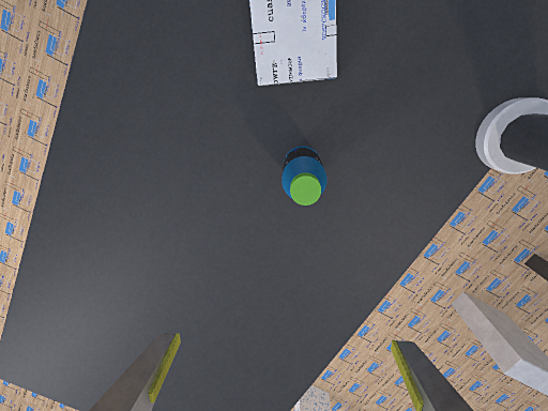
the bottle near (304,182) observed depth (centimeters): 29
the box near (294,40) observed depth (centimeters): 33
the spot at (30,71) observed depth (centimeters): 127
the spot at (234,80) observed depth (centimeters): 37
